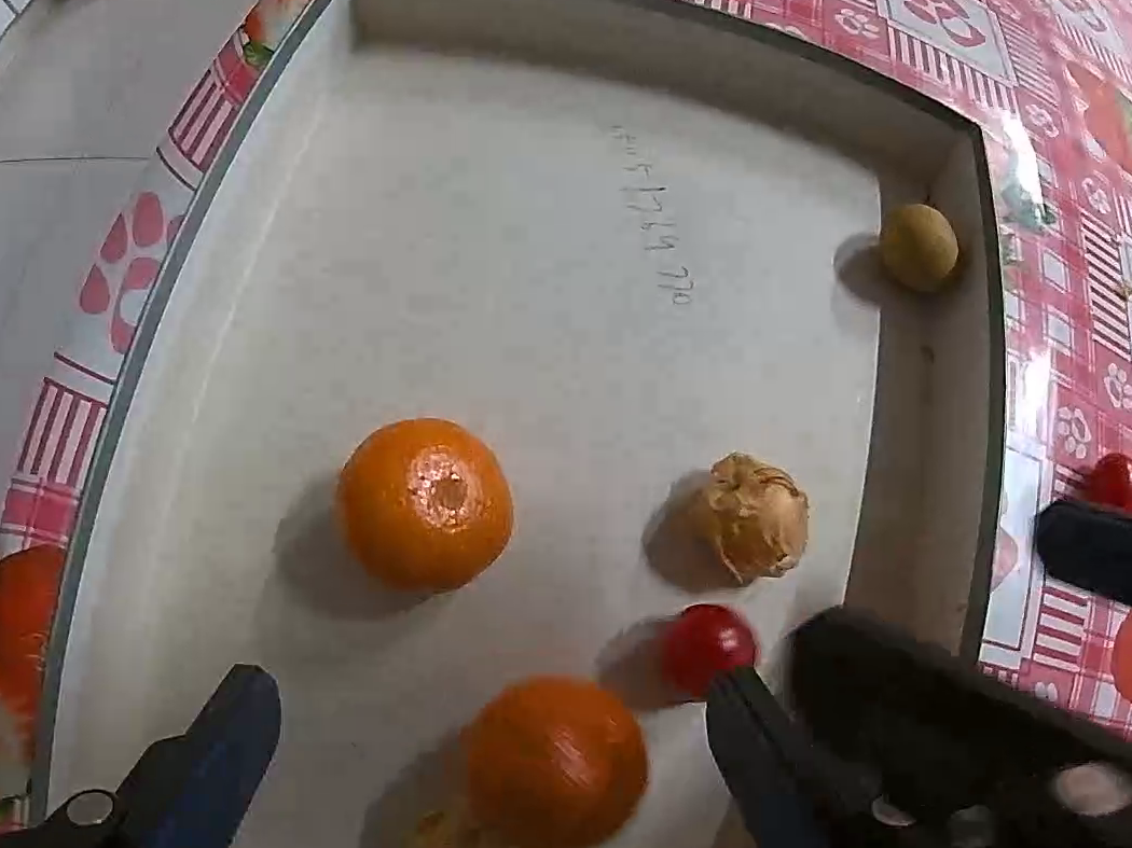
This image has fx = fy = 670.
Q: Disregarding distance from the camera, which is smaller: the yellow fruit seen at 919,244 or the orange seen at 422,496?
A: yellow fruit
Q: To get the yellow fruit seen at 919,244 over to the white tray seen at 428,219, would it have to go right or left in the image?
A: left
Q: Someone wants to drag the red cherry tomato seen at 709,642 to the orange seen at 422,496. Do they drag it right or left in the picture?
A: left
